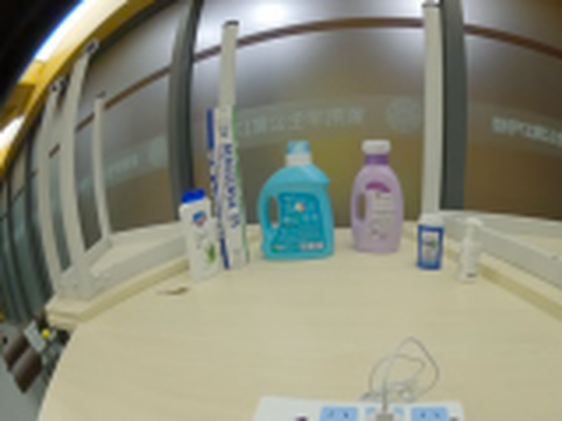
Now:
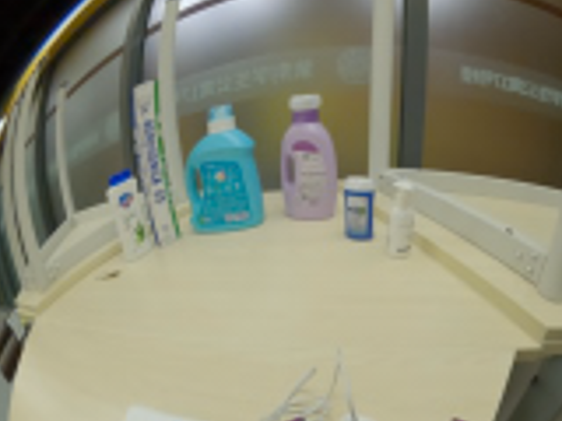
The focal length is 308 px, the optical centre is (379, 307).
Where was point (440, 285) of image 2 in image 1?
[507, 302]
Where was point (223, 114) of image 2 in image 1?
[300, 149]
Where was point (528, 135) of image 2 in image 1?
[550, 177]
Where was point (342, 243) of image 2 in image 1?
[414, 272]
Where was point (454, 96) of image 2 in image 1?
[488, 145]
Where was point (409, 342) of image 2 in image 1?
[498, 340]
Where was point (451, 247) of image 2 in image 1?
[509, 272]
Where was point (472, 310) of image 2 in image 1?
[536, 318]
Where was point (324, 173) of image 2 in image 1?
[394, 211]
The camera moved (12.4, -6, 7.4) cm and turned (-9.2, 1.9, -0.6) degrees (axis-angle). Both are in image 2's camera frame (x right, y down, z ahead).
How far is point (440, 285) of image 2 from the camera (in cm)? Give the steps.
Match in image 1: (507, 302)
Lens distortion: too large to triangulate
Depth ≈ 45.2 cm
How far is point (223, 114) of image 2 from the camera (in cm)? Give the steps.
Match in image 1: (300, 149)
Lens distortion: too large to triangulate
Depth ≈ 46.0 cm
